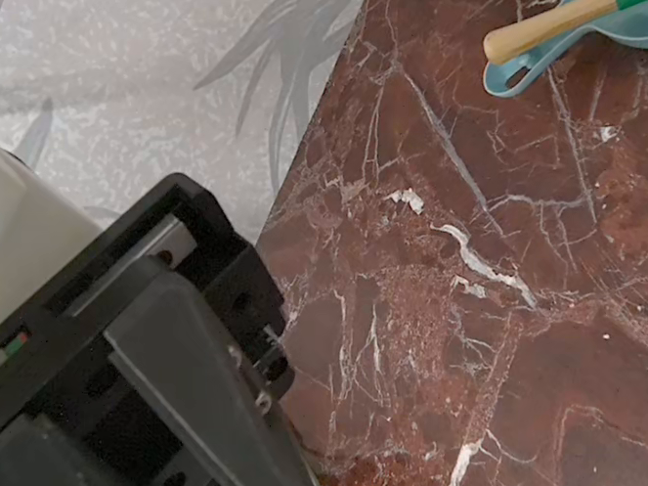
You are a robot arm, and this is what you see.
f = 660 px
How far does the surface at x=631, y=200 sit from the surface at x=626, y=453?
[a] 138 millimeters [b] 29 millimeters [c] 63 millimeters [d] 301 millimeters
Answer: a
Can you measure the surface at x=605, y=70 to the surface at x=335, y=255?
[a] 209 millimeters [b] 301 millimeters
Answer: b
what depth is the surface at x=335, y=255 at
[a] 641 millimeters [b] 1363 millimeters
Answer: a
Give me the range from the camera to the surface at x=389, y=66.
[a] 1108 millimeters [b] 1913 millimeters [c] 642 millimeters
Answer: c
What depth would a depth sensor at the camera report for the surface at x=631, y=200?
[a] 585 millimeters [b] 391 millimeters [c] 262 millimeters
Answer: b
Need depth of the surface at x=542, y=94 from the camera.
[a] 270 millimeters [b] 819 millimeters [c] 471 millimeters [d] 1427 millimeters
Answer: c
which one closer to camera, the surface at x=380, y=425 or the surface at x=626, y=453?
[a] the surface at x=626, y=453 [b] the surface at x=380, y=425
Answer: a
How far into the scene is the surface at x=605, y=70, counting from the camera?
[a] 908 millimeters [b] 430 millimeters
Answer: b
